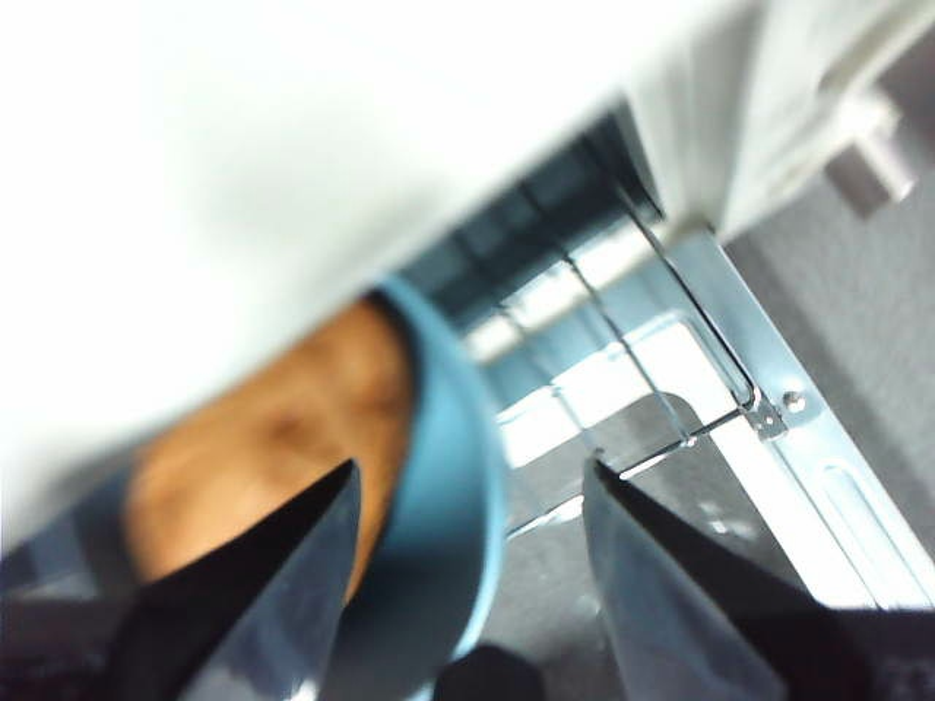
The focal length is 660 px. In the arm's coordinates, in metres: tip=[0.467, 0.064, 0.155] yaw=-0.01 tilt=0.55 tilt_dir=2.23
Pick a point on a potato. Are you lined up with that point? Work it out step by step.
Potato: at (279, 440)
Spot straight below the gripper: (596, 433)
Offset right in the picture ≈ -0.065 m
Offset up in the picture ≈ 0.003 m
Picture right, in the arm's axes = (cos(yaw), sin(yaw)) = (cos(-0.01), sin(-0.01)) = (1.000, -0.010)
Picture up, in the arm's axes = (-sin(yaw), cos(yaw)) = (0.010, 1.000)
Move = offset right × picture right + offset up × picture up = -0.065 × (1.000, -0.010) + 0.003 × (0.010, 1.000) = (-0.065, 0.004) m
Goal = tip + move = (0.467, 0.064) + (-0.065, 0.004) = (0.402, 0.068) m
Distance to move = √((-0.065)² + 0.004²) = 0.065 m
Lined up (within 0.02 m)? 0.065 ≥ 0.02, so no
